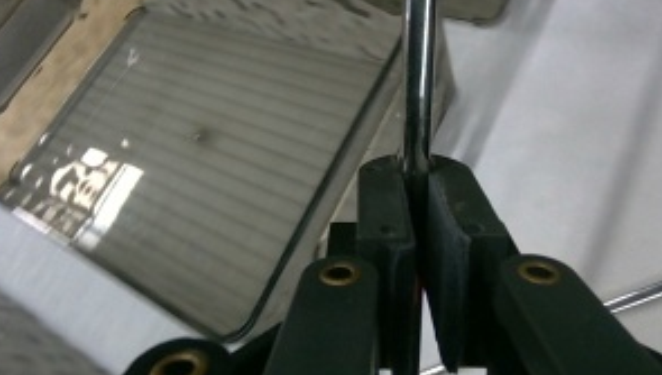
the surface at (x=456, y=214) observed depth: 78 millimeters
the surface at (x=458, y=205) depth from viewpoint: 80 millimeters
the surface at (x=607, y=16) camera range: 227 millimeters
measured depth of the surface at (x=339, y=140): 252 millimeters
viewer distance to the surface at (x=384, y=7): 213 millimeters
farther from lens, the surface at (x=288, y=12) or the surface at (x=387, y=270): the surface at (x=288, y=12)
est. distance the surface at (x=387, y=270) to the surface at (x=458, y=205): 17 millimeters
